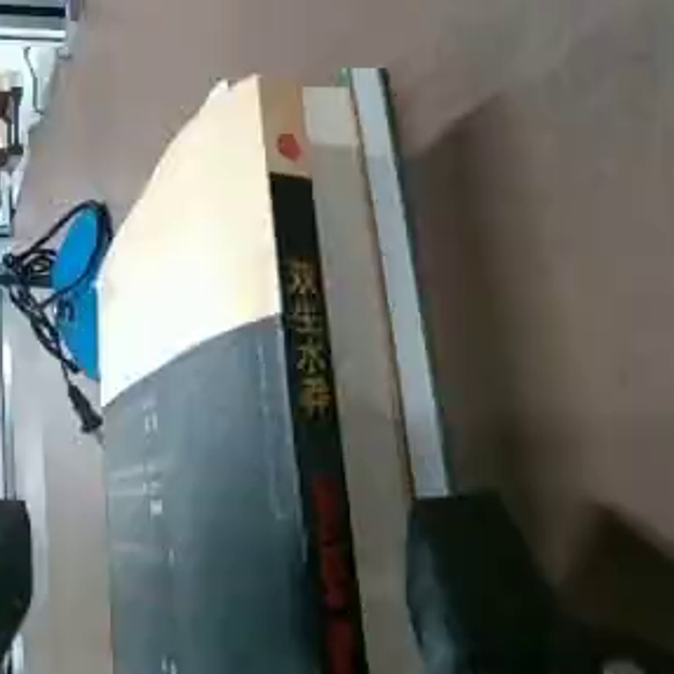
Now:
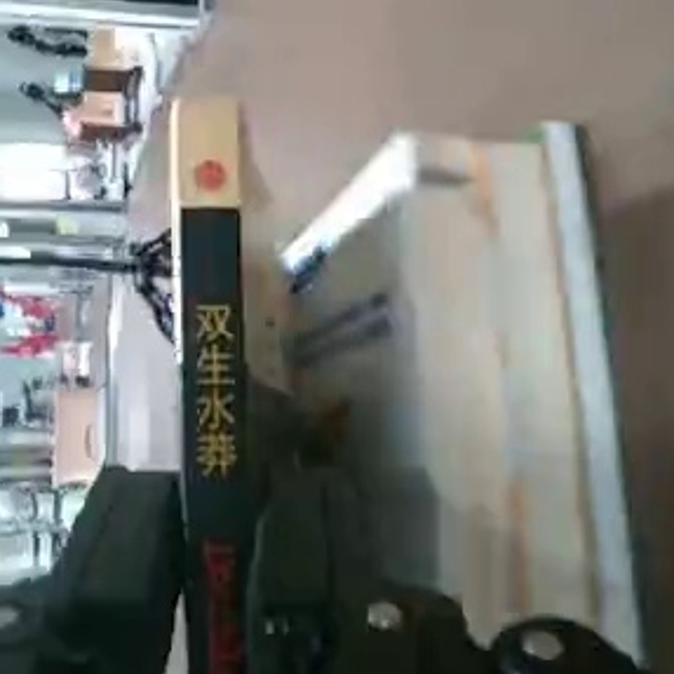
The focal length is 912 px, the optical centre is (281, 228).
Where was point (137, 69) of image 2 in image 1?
[15, 90]
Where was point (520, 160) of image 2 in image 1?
[332, 102]
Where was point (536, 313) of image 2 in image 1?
[348, 241]
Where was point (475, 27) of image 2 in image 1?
out of view
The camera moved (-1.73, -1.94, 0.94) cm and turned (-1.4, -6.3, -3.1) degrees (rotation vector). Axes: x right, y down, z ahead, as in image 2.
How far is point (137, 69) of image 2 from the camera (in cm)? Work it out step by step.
Same point in image 1: (15, 90)
Lens distortion: small
Without the rotation = (15, 90) rotated by (1.4, 6.3, 3.1) degrees = (128, 60)
Shift in x = 128 − 137 = -9 px, too small to triangulate
Depth by eye ≈ 169.6 cm
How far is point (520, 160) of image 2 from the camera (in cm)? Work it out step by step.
Same point in image 1: (332, 102)
Lens distortion: small
Without the rotation = (332, 102) rotated by (1.4, 6.3, 3.1) degrees = (441, 83)
Shift in x = 441 − 520 = -79 px
Pixels from centre = 441 − 281 = 160 px
Depth = (focal length × move right − pixels from centre × move ahead) / shift = (912 × (-1.73) − 160 × 0.94) / (-79) = (-1577.76 − 150.4) / (-79) = -1728.16 / (-79) = 21.9 cm
